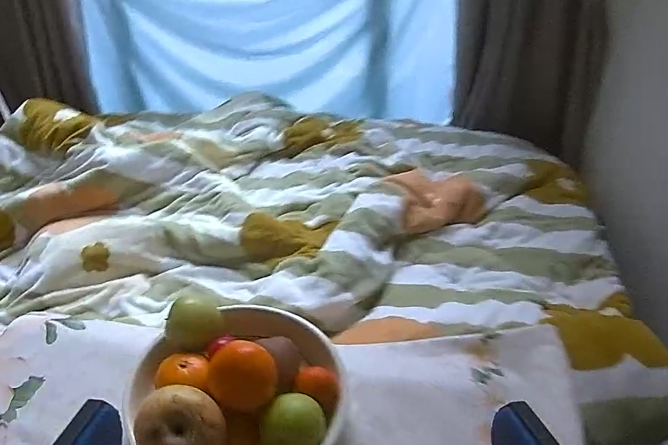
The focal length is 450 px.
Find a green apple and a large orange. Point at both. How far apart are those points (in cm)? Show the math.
Green apple: at (292, 424), depth ≈ 32.9 cm
Large orange: at (243, 372), depth ≈ 33.8 cm
Difference in the image plane ≈ 5.4 cm
Depth difference = 33.8 − 32.9 = 0.9 cm
Total distance = √(difference in the image plane² + depth difference²) = √(5.4² + 0.9²) = 5.5 cm
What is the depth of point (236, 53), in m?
1.396
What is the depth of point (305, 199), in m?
0.970
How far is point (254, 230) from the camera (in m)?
0.821
